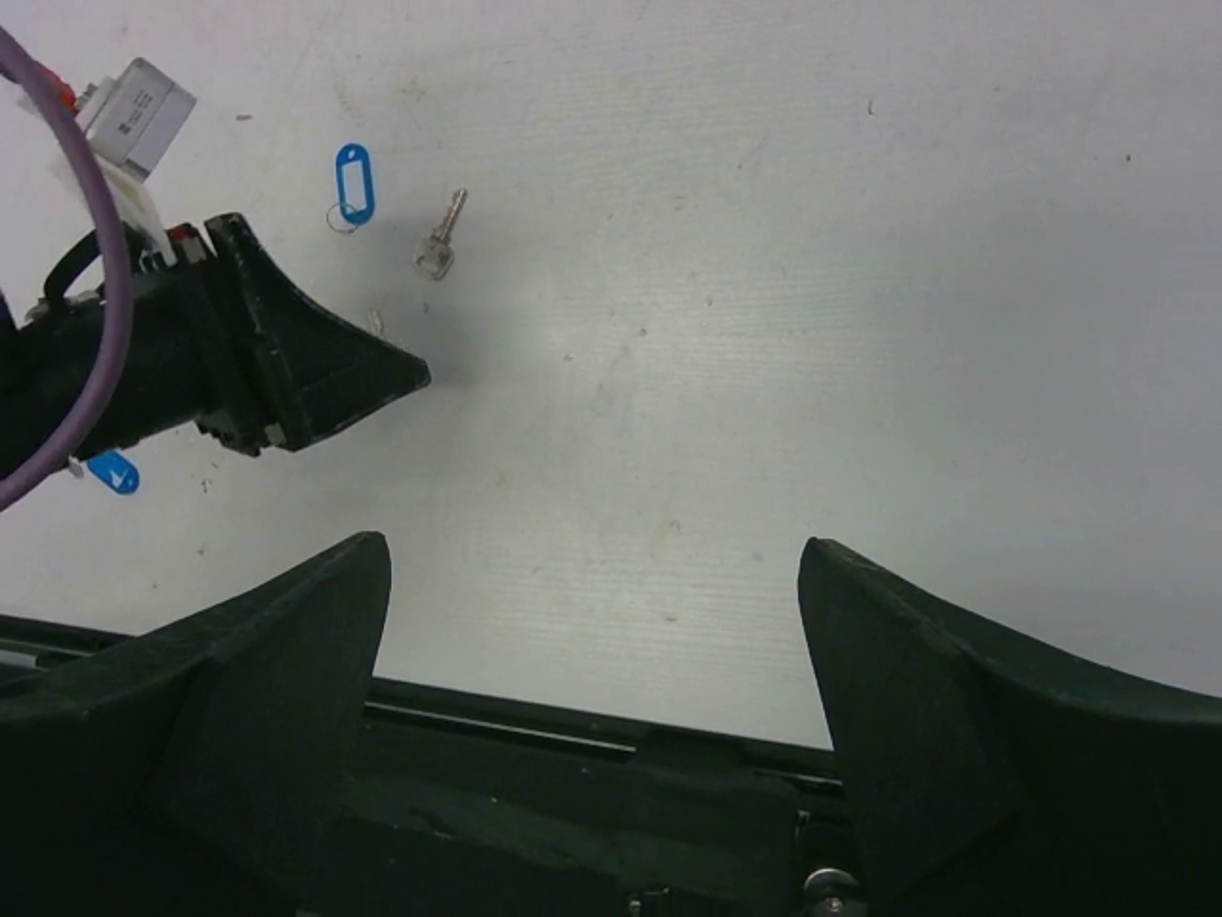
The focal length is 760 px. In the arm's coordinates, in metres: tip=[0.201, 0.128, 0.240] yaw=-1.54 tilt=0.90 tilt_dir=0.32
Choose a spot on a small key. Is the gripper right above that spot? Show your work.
Small key: pixel (434, 256)
Spot straight below the gripper: (759, 485)
Gap right in the image ≈ -0.185 m
Gap up in the image ≈ 0.127 m
Image right, in the arm's axes = (cos(yaw), sin(yaw)) = (cos(-1.54), sin(-1.54)) = (0.031, -1.000)
Image up, in the arm's axes = (-sin(yaw), cos(yaw)) = (1.000, 0.031)
Move = gap right · image right + gap up · image up = -0.185 · (0.031, -1.000) + 0.127 · (1.000, 0.031) = (0.121, 0.189) m
New position = tip + move = (0.201, 0.128) + (0.121, 0.189) = (0.322, 0.317) m
Length of the move = √(0.121² + 0.189²) = 0.224 m
Lined up (within 0.02 m)? 0.224 ≥ 0.02, so no
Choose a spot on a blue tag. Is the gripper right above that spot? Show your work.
Blue tag: pixel (354, 170)
Spot straight below the gripper: (759, 485)
Gap right in the image ≈ -0.240 m
Gap up in the image ≈ 0.182 m
Image right, in the arm's axes = (cos(yaw), sin(yaw)) = (cos(-1.54), sin(-1.54)) = (0.031, -1.000)
Image up, in the arm's axes = (-sin(yaw), cos(yaw)) = (1.000, 0.031)
Move = gap right · image right + gap up · image up = -0.240 · (0.031, -1.000) + 0.182 · (1.000, 0.031) = (0.175, 0.246) m
New position = tip + move = (0.201, 0.128) + (0.175, 0.246) = (0.376, 0.374) m
Length of the move = √(0.175² + 0.246²) = 0.302 m
Lined up (within 0.02 m)? 0.302 ≥ 0.02, so no
